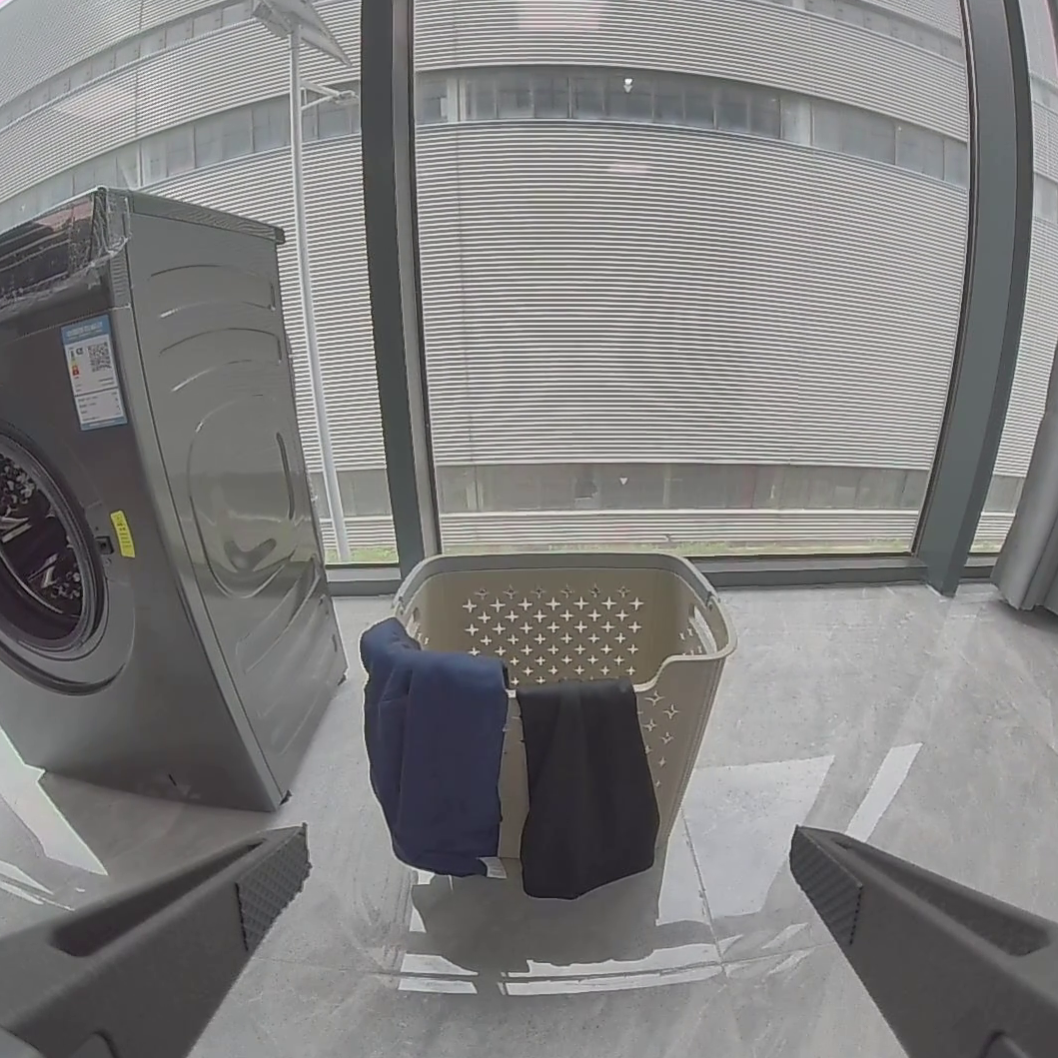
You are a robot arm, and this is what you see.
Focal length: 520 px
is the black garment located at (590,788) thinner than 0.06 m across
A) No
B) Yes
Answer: A
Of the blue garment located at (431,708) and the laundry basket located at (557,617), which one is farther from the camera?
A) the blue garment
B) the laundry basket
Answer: B
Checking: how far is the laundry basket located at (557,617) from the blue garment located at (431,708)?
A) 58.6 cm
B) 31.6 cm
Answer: B
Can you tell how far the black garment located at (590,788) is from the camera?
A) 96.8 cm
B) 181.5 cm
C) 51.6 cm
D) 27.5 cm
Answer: C
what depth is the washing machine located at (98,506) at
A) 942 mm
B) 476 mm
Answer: B
